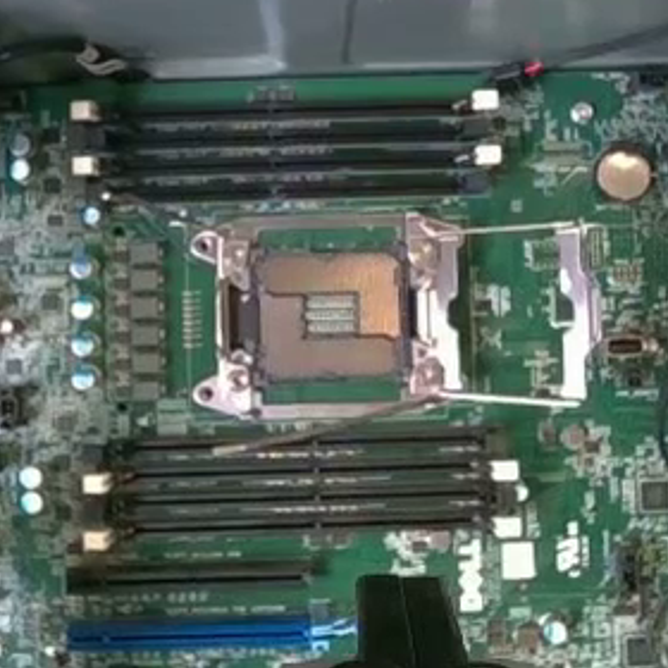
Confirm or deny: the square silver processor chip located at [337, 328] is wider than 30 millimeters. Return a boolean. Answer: True
